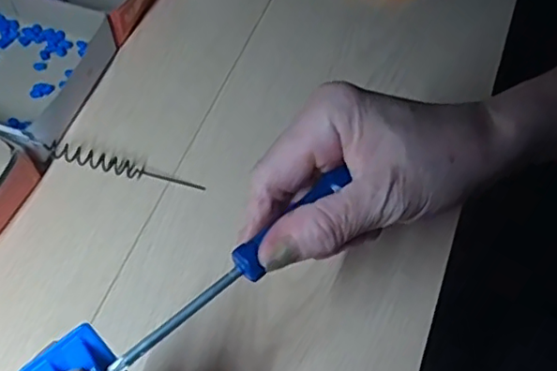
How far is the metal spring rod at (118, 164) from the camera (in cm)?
41.1
